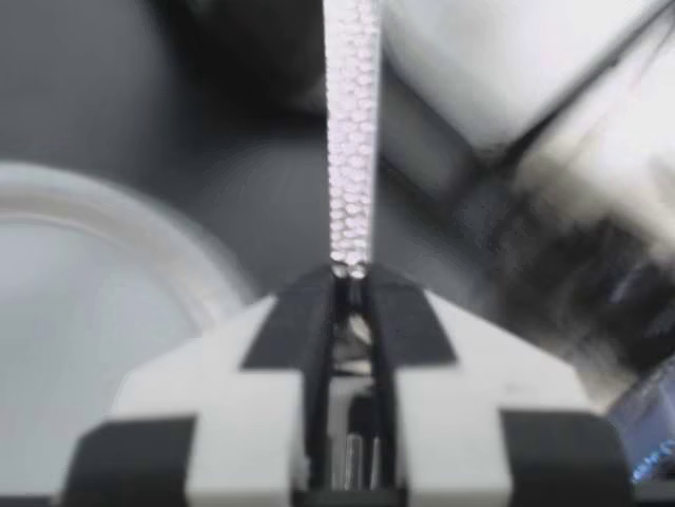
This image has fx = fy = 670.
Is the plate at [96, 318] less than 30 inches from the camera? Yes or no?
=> Yes
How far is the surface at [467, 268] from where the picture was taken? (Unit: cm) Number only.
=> 61
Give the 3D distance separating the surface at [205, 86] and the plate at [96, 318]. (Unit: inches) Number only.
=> 9
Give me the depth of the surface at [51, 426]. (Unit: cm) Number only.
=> 31
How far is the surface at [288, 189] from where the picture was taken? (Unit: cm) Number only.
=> 52
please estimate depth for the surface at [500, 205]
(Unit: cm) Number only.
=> 69
